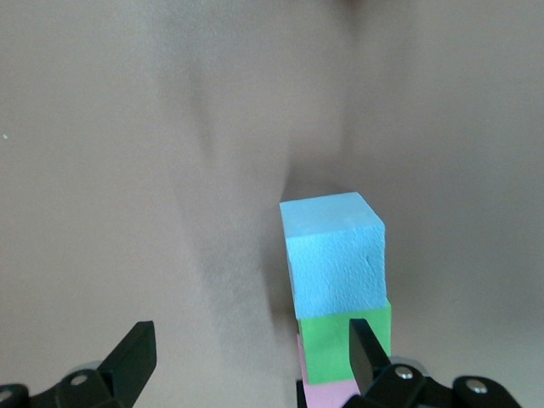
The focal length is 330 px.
Prompt: Would you say the spot at pixel (359, 305) is behind the spot at pixel (432, 373), depth-wise, from the camera's view? Answer in JSON.
Response: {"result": false}

Prompt: When you look at this photo, can you tell me which of the two, the light blue block at (334, 254) or the spot at pixel (80, 217), is positioned farther away from the camera that took it? Answer in JSON.
Response: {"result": "spot at pixel (80, 217)"}

Prompt: How far away does the green block at (340, 340) sit from the point where this was shot? I need it in mm. Answer in JSON.
Response: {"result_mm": 191}

Prompt: Tell me how far into the scene the spot at pixel (62, 99) sits, measured from the camera. I need it in mm. Answer in JSON.
Response: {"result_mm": 213}

Prompt: camera to the spot at pixel (240, 52) distance pls
I need it in mm. Answer in JSON.
Response: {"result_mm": 206}

Prompt: I'd like to know the distance between the green block at (340, 340) and the light blue block at (334, 254). I need it in mm. Answer in JSON.
Response: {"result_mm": 56}

